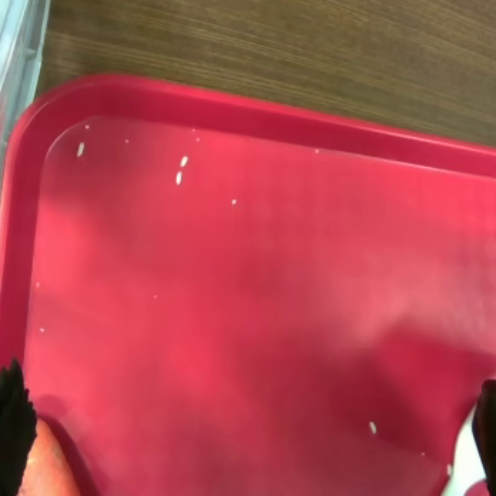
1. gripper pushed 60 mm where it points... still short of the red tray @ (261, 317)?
yep
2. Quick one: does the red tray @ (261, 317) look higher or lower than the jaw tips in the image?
higher
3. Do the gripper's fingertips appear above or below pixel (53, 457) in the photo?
above
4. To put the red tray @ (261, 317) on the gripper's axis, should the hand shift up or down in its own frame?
down
